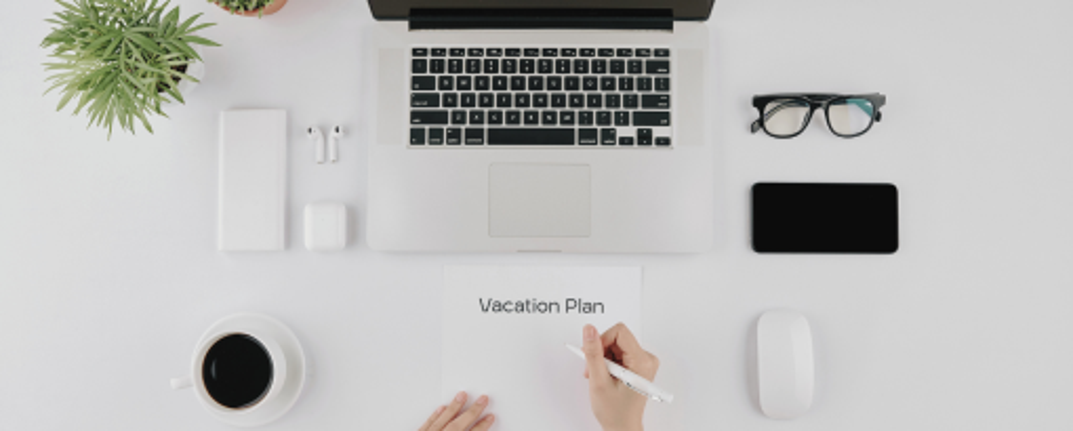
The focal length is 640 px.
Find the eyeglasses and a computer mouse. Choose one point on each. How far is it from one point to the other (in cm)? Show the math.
Eyeglasses: pixel (802, 108), depth: about 69.5 cm
Computer mouse: pixel (783, 364), depth: about 66.0 cm
Offset in the image plane: about 27.5 cm
Depth offset = 69.5 - 66.0 = 3.5 cm
Distance = sqrt(offset in the image plane^2 + depth offset^2) = sqrt(27.5^2 + 3.5^2) = 27.7 cm
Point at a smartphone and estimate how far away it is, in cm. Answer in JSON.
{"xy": [825, 217], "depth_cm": 69.2}
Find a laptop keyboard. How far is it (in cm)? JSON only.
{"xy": [539, 97], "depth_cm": 67.6}
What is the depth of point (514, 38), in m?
0.68
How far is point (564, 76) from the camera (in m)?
0.68
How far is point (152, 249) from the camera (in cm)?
71.3
